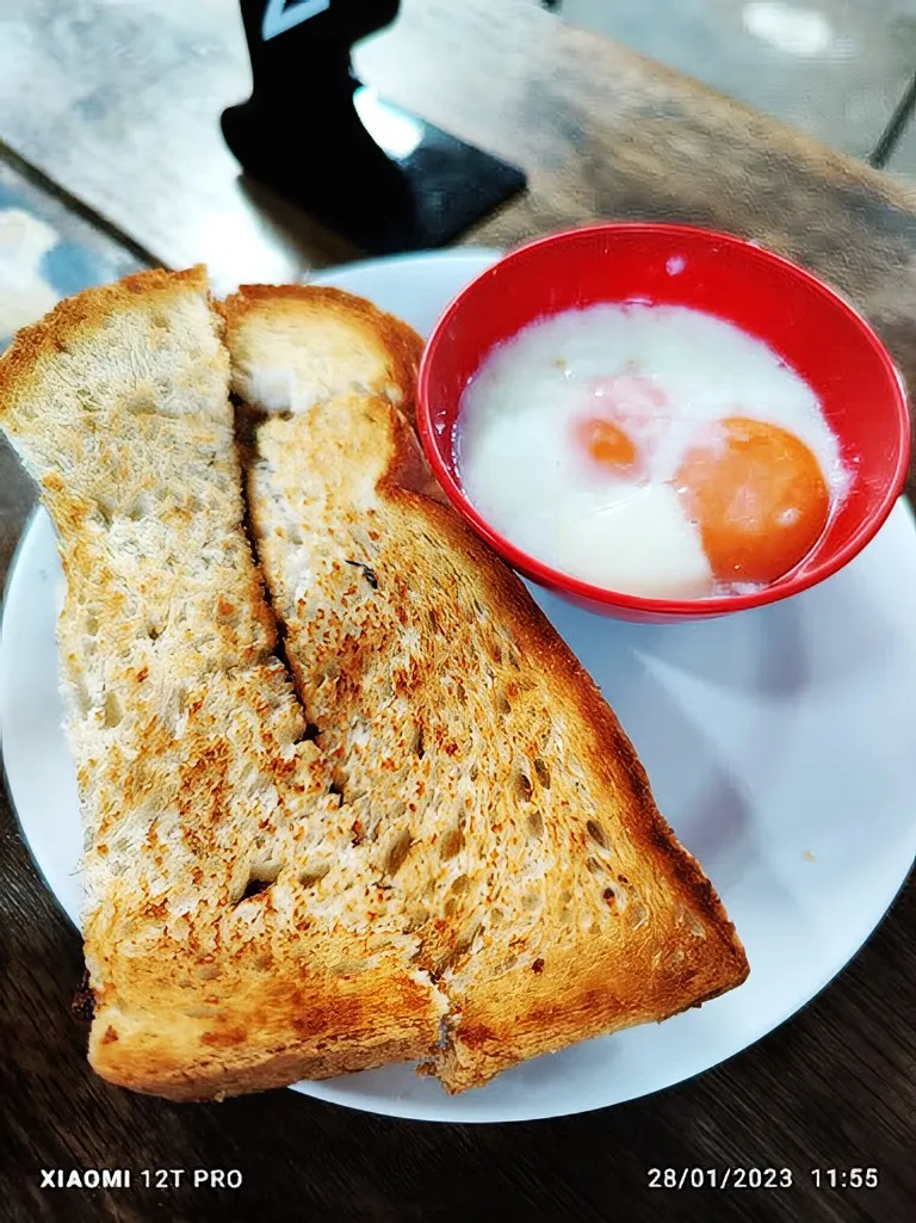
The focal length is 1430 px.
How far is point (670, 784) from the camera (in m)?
0.256
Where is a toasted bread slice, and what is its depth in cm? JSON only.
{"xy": [456, 722], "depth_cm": 24.6}
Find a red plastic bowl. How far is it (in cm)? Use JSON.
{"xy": [707, 290], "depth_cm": 27.7}
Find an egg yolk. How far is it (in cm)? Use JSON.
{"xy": [754, 499], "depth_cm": 26.3}
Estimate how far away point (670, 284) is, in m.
0.278
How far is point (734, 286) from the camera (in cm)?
27.4
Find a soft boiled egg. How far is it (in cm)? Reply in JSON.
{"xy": [649, 450], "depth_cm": 27.2}
